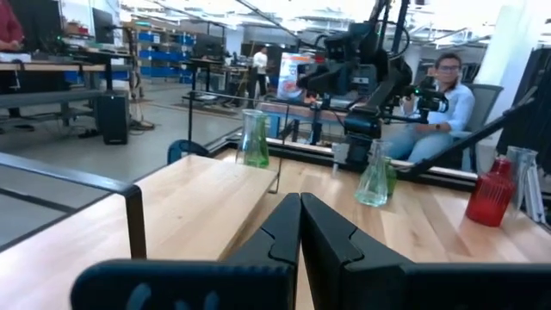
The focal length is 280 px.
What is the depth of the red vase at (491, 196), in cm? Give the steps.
Physical size ≈ 13.3 cm
Opposite edges: (480, 223), (507, 159)
Size in pixels = sqrt((507 - 480)^2 + (223 - 159)^2) = 69 px
Distance = focal length * physical size / size in pixels = 280 * 13.3 / 69 = 54.0 cm
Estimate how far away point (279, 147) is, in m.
0.846
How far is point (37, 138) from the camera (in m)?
3.177
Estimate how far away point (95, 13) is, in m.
3.727
